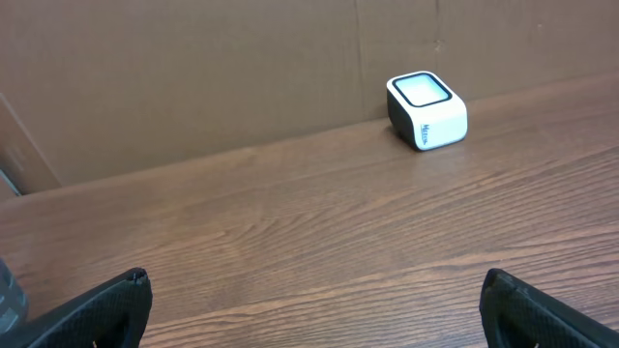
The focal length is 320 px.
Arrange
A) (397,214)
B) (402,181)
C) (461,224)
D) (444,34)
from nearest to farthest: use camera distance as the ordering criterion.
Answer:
(461,224) → (397,214) → (402,181) → (444,34)

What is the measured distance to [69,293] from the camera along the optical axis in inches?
14.03

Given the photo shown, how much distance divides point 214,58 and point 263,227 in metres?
0.330

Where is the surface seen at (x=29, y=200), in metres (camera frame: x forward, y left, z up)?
(0.596, 0.539, -0.049)

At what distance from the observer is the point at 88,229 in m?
0.468

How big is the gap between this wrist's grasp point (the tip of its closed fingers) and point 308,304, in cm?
21.2

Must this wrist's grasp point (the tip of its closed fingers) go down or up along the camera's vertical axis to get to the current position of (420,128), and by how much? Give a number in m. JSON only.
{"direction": "up", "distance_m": 0.103}

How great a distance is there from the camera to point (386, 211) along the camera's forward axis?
0.382m

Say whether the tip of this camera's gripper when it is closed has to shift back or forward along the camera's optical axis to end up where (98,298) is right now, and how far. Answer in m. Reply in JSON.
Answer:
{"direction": "back", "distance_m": 0.024}

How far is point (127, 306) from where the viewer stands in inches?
3.16

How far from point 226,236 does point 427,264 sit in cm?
23.8

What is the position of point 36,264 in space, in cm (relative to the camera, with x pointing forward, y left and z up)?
(41.8, 36.9, -12.0)

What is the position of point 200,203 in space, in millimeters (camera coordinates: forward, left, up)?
(476, 166, -43)

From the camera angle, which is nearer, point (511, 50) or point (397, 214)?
point (397, 214)

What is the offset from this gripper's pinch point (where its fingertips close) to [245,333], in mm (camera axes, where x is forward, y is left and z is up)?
(179, 56, -106)

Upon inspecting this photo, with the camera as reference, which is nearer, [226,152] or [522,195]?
[522,195]

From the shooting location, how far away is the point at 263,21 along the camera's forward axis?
0.529 meters

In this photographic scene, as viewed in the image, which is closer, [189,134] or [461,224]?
[461,224]

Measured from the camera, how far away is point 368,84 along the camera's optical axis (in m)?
0.600

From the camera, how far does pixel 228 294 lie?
31.4cm

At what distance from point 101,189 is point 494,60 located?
0.787m

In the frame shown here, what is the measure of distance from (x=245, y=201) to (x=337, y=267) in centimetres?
19.3

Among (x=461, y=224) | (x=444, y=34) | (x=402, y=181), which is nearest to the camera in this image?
(x=461, y=224)

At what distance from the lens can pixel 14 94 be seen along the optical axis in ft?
1.807

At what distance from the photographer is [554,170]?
38.9 centimetres

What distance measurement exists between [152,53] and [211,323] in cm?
46.3

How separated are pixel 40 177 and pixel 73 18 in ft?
1.096
